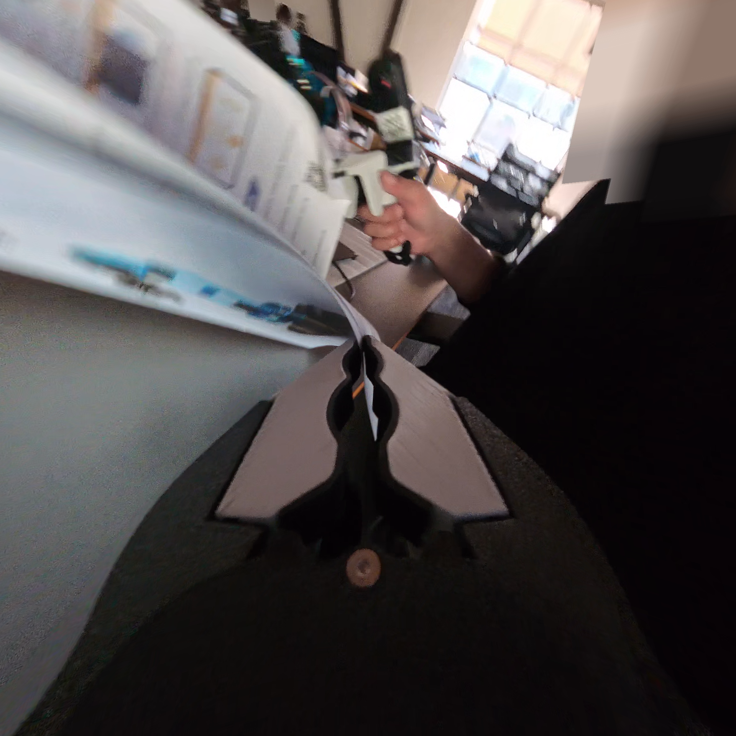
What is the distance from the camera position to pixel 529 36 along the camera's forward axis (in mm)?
4641

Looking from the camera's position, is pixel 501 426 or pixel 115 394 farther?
pixel 501 426

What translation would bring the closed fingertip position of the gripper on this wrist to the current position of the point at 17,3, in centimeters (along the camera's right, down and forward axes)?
(-17.8, -17.1, 0.4)

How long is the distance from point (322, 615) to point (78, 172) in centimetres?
20.4

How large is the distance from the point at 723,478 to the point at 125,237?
1.179ft

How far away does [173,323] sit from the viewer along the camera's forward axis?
0.29 metres

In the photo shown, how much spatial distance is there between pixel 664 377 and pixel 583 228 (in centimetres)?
16.3

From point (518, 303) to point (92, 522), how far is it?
15.01 inches

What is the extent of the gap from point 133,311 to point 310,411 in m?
0.28

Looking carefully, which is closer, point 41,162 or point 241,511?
point 241,511

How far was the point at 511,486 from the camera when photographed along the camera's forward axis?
6.9cm

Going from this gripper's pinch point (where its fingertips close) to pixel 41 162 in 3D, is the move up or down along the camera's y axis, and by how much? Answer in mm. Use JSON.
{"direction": "up", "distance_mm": 76}

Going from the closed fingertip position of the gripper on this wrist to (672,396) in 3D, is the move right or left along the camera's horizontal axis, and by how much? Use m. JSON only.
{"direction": "right", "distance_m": 0.193}

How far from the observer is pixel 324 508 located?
70 millimetres

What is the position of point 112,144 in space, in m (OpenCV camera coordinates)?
(-0.113, -0.098, 0.136)

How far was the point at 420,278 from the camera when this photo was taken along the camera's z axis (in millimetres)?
597

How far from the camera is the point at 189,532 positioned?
60mm

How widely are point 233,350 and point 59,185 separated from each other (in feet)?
0.54

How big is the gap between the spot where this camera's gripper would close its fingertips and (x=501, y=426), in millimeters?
197

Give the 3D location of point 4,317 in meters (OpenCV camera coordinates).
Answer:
(-0.273, -0.038, 0.232)

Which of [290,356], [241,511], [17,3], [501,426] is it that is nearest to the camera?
[241,511]

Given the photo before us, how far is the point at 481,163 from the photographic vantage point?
376.7 cm

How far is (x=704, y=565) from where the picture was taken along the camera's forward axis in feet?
0.56

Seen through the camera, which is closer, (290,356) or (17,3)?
(17,3)

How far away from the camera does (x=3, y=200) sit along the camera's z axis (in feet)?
0.47

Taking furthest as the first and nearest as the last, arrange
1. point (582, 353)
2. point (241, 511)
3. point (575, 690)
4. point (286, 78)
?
point (286, 78) > point (582, 353) > point (241, 511) > point (575, 690)

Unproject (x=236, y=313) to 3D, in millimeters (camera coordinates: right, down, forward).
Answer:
(-98, -41, 231)
